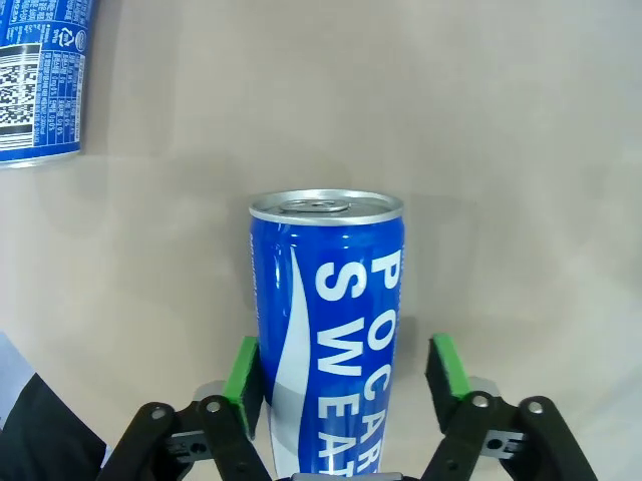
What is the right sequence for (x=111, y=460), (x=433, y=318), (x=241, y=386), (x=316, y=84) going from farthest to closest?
(x=433, y=318) > (x=316, y=84) > (x=241, y=386) > (x=111, y=460)

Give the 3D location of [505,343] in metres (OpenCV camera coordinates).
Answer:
(0.093, 0.048, 0.163)

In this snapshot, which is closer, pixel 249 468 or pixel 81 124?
pixel 249 468

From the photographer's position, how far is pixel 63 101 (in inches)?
4.29

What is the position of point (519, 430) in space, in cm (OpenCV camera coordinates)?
(5.6, 5.2, 8.2)

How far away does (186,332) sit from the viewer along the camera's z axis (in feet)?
0.552

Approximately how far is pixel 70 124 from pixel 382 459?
0.777 ft

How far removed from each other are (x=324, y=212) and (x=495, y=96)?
0.293ft

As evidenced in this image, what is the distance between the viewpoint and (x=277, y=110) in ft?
0.445

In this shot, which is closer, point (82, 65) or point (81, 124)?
point (82, 65)

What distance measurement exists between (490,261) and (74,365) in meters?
0.241

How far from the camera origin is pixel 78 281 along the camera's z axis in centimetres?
16.4

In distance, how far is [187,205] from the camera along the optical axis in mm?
149

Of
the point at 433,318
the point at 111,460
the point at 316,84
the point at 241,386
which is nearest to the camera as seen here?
the point at 111,460

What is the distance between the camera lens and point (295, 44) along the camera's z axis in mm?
127

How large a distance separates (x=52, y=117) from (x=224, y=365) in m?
0.139

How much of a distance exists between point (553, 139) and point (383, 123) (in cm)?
7.7

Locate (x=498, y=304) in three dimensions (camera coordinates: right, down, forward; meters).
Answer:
(0.084, 0.027, 0.156)

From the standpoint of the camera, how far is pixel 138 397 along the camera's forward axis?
0.185m

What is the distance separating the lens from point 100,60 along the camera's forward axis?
130 millimetres

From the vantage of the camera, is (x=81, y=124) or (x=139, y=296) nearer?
(x=81, y=124)

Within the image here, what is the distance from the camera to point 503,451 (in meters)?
0.086

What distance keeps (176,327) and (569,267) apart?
19.6 centimetres
